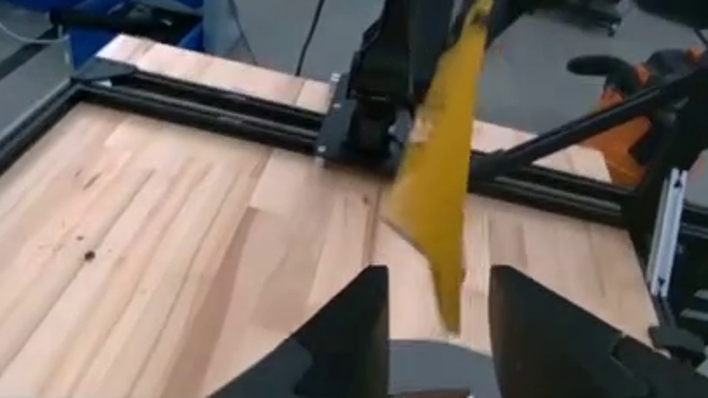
From the lens, pixel (9, 63) is about 224.2cm away.
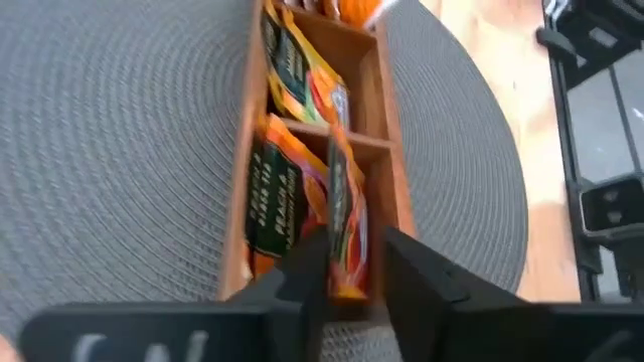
From the lens, pixel (365, 85) is about 19.3cm away.
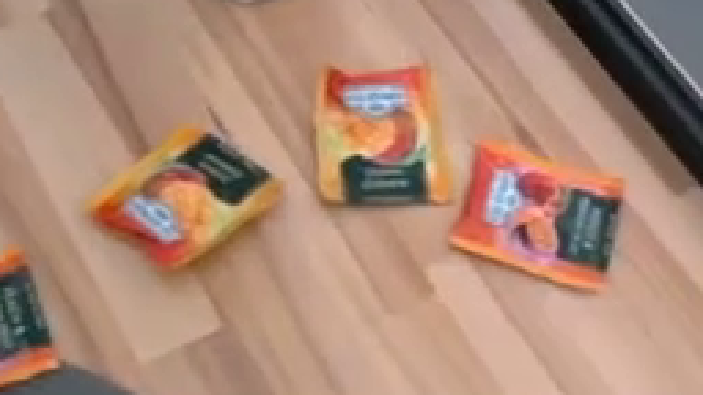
From the lens, pixel (48, 204) is about 42.2cm away.
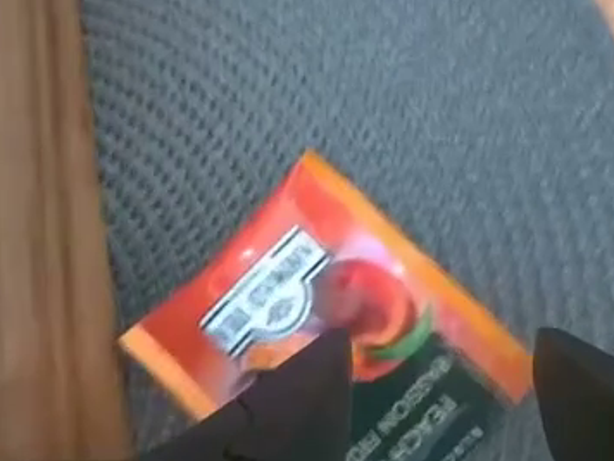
From the lens, pixel (430, 76) is about 14.0cm away.
